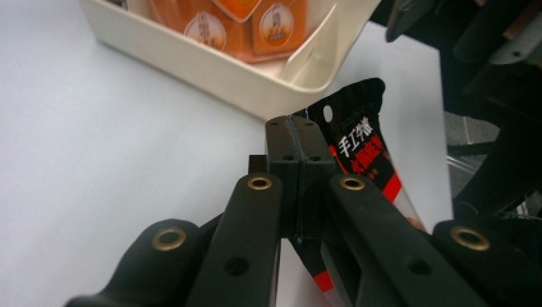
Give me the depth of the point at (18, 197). Roughly 6 in from the viewpoint.
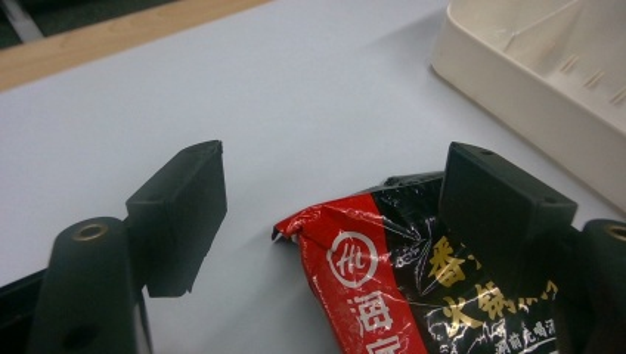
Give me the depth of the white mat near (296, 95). Roughly 10 in from the viewpoint.
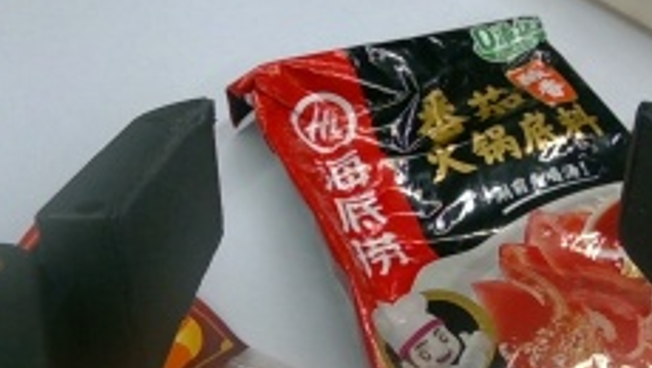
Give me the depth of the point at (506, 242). Roughly 8 in from the viewpoint.
